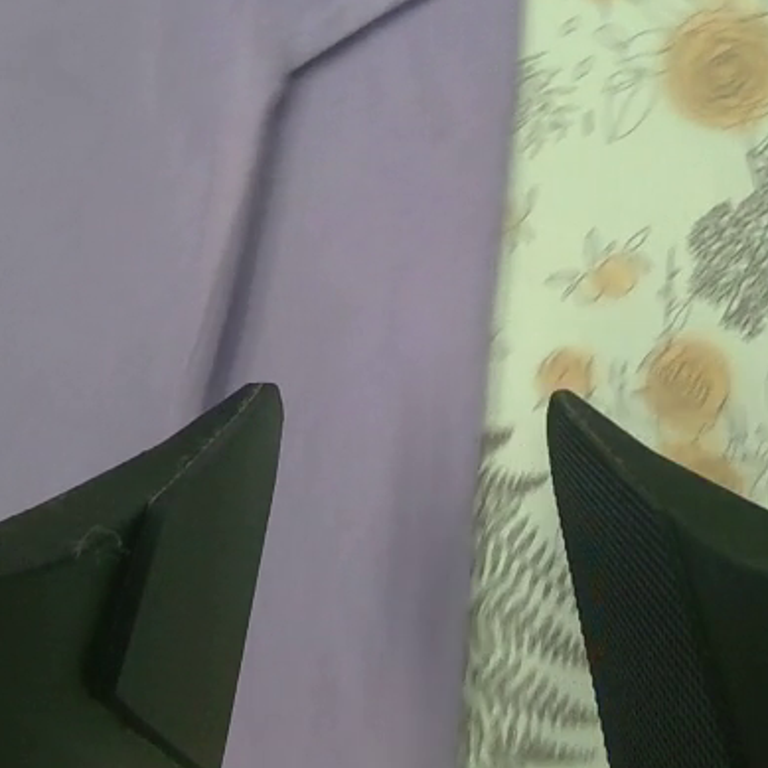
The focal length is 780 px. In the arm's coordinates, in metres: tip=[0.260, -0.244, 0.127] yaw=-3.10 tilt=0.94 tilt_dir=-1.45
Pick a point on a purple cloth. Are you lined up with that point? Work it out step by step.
Purple cloth: pixel (372, 279)
Spot straight below the gripper: (445, 383)
Gap right in the picture ≈ -0.025 m
Gap up in the picture ≈ 0.035 m
Picture right, in the arm's axes = (cos(yaw), sin(yaw)) = (cos(-3.10), sin(-3.10)) = (-0.999, -0.042)
Picture up, in the arm's axes = (-sin(yaw), cos(yaw)) = (0.042, -0.999)
Move = gap right × picture right + gap up × picture up = -0.025 × (-0.999, -0.042) + 0.035 × (0.042, -0.999) = (0.026, -0.034) m
Target = tip + move = (0.260, -0.244) + (0.026, -0.034) = (0.286, -0.278) m
Length of the move = √(0.026² + (-0.034)²) = 0.043 m
Lined up (within 0.02 m)? 0.043 ≥ 0.02, so no
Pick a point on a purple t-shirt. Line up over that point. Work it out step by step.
Purple t-shirt: pixel (60, 22)
Spot straight below the gripper: (445, 383)
Gap right in the picture ≈ -0.142 m
Gap up in the picture ≈ 0.130 m
Picture right, in the arm's axes = (cos(yaw), sin(yaw)) = (cos(-3.10), sin(-3.10)) = (-0.999, -0.042)
Picture up, in the arm's axes = (-sin(yaw), cos(yaw)) = (0.042, -0.999)
Move = gap right × picture right + gap up × picture up = -0.142 × (-0.999, -0.042) + 0.130 × (0.042, -0.999) = (0.147, -0.124) m
Target = tip + move = (0.260, -0.244) + (0.147, -0.124) = (0.407, -0.368) m
Length of the move = √(0.147² + (-0.124)²) = 0.192 m
Lined up before moving (within 0.02 m)? 0.192 ≥ 0.02, so no
